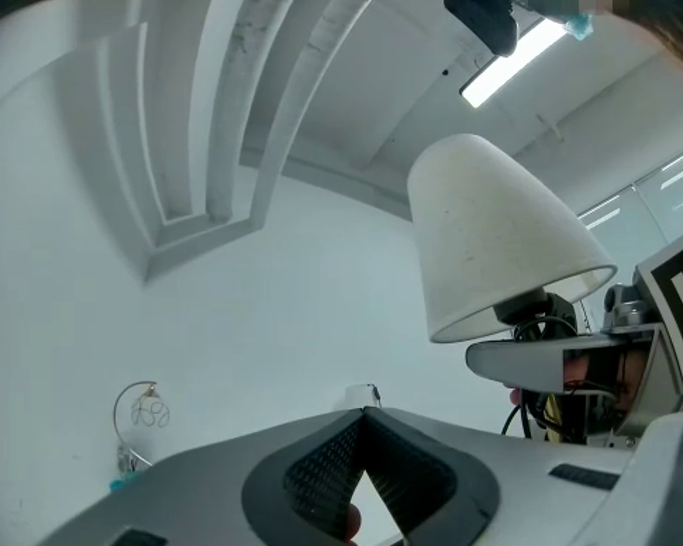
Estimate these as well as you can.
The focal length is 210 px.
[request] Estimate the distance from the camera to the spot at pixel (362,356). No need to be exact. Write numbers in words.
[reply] One hundred sixteen centimetres
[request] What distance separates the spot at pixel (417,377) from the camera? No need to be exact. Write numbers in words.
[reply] One hundred twenty-six centimetres
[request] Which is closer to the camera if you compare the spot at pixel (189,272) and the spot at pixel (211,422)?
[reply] The spot at pixel (211,422)
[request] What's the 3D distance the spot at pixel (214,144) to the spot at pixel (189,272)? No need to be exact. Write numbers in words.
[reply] Fifty-eight centimetres
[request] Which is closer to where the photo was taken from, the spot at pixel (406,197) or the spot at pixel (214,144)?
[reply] The spot at pixel (214,144)
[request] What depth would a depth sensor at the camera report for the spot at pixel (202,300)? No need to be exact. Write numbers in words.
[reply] Ninety-two centimetres
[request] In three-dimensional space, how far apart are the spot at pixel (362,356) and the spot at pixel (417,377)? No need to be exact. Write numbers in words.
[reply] Forty-six centimetres
